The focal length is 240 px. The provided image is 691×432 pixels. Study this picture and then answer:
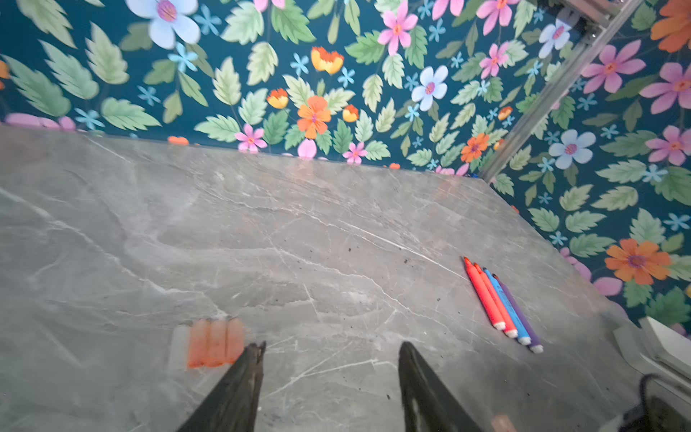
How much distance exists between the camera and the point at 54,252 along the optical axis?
0.252 metres

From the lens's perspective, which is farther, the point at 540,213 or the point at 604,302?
the point at 540,213

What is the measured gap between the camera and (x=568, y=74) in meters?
0.592

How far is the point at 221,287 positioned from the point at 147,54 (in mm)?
358

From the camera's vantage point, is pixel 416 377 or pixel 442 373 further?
pixel 442 373

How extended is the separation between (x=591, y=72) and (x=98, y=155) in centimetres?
100.9

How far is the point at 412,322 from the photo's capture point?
320 mm

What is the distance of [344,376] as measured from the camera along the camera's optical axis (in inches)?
9.93

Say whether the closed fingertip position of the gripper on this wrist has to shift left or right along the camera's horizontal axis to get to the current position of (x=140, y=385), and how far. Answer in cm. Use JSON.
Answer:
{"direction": "left", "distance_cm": 15.9}

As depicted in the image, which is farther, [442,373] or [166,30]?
[166,30]

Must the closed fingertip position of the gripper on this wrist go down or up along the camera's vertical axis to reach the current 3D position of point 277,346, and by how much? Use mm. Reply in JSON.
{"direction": "down", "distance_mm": 74}

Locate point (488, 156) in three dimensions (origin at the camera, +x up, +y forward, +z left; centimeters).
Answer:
(18.0, 73.8, -48.2)

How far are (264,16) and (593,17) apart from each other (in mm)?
665

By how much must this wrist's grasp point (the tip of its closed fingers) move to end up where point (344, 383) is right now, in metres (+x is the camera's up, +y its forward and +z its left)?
(-0.107, 0.153, -0.014)

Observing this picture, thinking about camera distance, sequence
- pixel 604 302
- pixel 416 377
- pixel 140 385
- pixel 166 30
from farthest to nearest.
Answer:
pixel 604 302, pixel 166 30, pixel 140 385, pixel 416 377

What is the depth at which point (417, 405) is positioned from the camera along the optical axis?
8.0 cm

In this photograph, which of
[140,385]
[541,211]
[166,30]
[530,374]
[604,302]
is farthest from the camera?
[541,211]

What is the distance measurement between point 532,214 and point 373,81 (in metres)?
0.569

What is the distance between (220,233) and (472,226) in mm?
506

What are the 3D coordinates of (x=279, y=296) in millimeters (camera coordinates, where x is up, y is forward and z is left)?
(-88, 291, 63)

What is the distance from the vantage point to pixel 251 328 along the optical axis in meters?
0.257

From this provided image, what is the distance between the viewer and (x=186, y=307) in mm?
253

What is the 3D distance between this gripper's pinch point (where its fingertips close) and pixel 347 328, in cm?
20.8

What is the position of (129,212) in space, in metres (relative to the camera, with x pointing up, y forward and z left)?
(0.008, 0.309, 0.258)

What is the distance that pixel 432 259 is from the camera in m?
0.420

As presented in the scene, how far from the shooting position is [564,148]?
0.611 meters

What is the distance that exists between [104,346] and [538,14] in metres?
0.852
